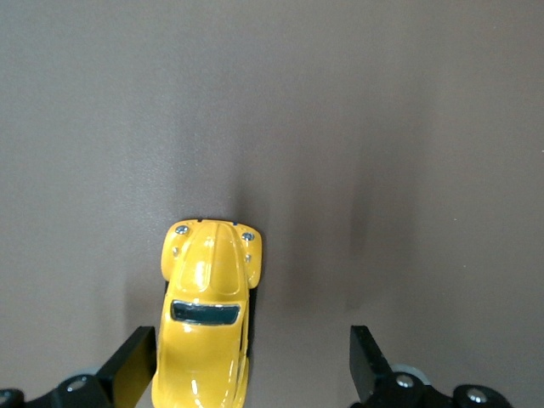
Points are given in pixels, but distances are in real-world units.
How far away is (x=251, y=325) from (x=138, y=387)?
0.214 ft

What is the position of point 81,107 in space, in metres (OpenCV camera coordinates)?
(-0.098, -0.051, 0.165)

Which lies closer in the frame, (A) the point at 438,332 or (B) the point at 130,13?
(B) the point at 130,13

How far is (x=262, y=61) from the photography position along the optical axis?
0.564ft

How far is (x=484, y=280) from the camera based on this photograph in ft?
0.626

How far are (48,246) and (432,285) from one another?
20.9cm

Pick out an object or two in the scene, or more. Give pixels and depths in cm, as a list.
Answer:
- car (206, 315): 14.3 cm

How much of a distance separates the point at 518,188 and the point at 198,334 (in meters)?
0.193

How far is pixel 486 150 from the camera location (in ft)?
0.611

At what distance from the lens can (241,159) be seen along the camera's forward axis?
0.572 ft

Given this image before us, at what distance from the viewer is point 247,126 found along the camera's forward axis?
0.569 ft

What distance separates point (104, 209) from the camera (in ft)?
0.555

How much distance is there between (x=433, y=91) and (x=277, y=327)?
6.17 inches

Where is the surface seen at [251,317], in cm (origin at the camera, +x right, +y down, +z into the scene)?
(-1.3, 6.0, 18.0)

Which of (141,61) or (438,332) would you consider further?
(438,332)

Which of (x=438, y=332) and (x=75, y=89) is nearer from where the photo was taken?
(x=75, y=89)

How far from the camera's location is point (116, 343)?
6.85 inches

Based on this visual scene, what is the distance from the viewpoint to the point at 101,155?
16.7cm
